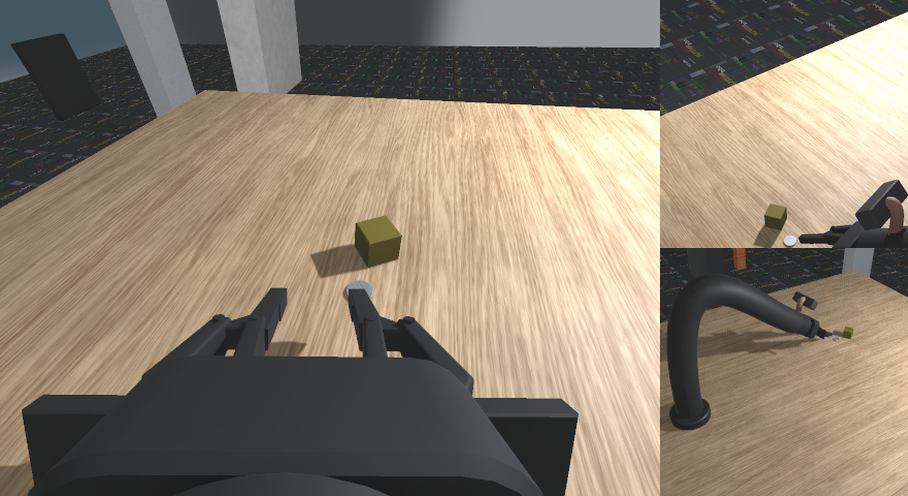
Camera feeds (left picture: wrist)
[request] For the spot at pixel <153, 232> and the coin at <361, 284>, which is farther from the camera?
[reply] the spot at pixel <153, 232>
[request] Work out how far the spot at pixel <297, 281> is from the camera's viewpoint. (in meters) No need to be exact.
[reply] about 0.22 meters
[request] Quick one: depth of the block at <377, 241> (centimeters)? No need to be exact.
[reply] about 21 centimeters
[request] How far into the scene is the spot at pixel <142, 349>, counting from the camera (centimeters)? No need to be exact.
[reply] about 18 centimeters
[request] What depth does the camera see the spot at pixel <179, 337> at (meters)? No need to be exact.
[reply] about 0.19 meters
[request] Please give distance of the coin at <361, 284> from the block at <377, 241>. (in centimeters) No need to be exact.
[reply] about 3 centimeters
